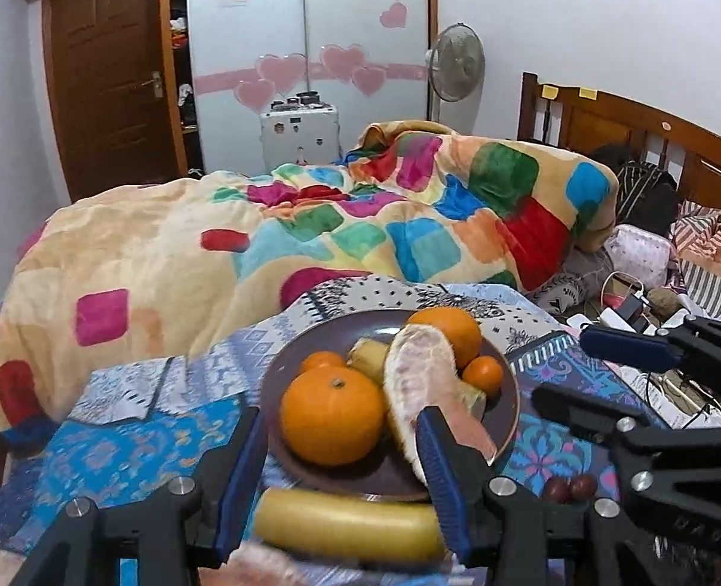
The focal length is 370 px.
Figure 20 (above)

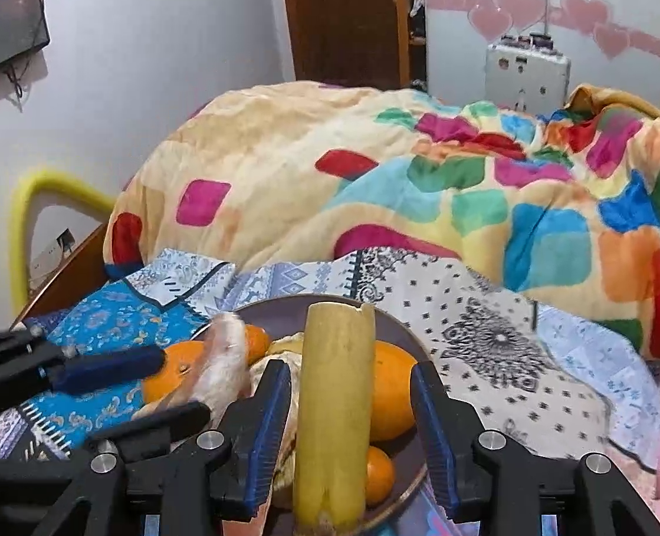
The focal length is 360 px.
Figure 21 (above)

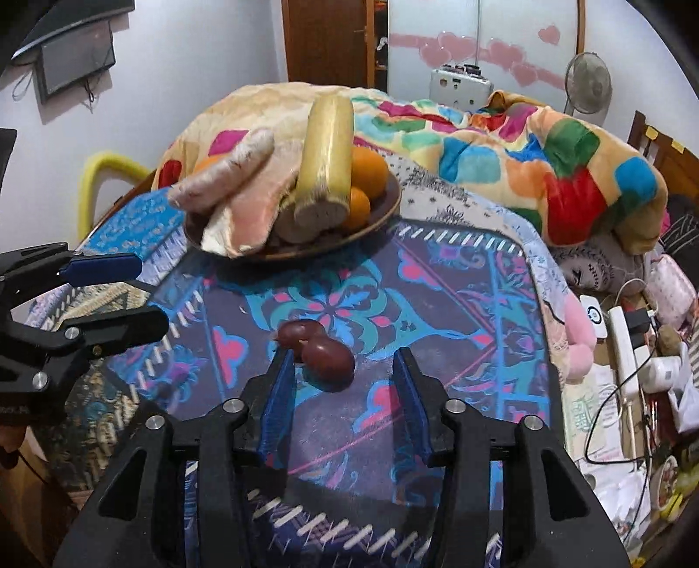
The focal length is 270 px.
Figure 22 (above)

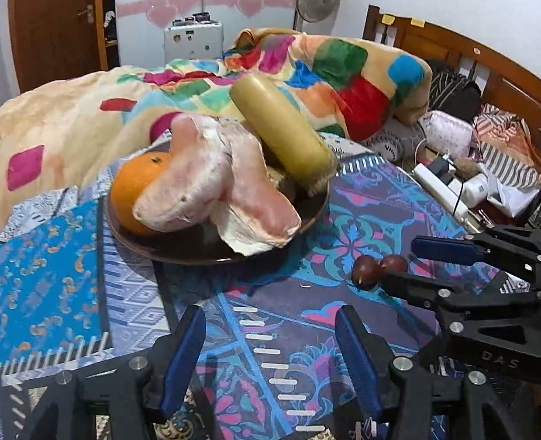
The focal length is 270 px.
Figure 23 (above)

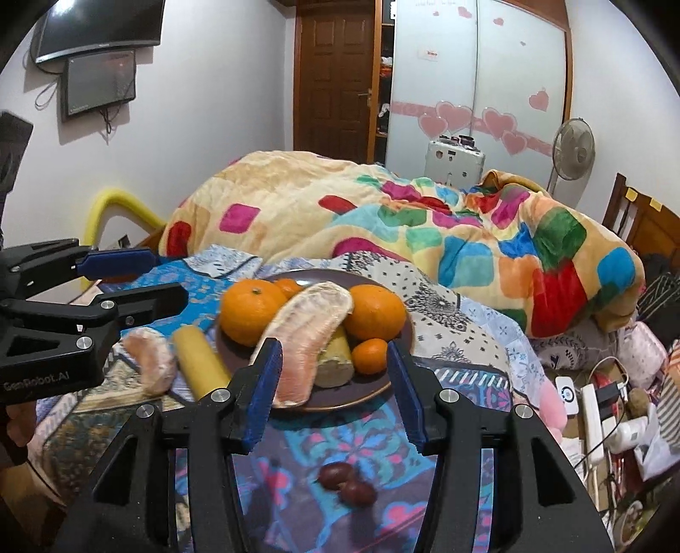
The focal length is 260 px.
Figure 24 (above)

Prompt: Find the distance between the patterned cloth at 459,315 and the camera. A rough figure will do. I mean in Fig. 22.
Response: Approx. 15 cm.

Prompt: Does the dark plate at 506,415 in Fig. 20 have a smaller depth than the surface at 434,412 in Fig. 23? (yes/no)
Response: No.

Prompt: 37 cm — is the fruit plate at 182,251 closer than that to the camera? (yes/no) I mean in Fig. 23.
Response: Yes.

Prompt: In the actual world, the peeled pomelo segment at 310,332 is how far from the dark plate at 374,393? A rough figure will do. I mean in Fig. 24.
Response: Approx. 7 cm.

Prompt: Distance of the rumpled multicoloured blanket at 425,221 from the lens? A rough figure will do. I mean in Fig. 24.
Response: Approx. 58 cm.

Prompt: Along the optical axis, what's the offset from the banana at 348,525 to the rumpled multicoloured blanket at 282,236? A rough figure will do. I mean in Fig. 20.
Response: Approx. 38 cm.

